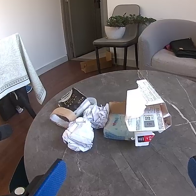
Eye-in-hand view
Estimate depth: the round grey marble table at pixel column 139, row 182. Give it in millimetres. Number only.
175

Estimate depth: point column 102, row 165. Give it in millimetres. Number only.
210

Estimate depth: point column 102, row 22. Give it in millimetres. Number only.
2797

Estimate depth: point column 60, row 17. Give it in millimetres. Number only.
2172

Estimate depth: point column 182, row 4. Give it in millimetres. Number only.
1168

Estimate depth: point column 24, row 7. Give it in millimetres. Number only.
1655

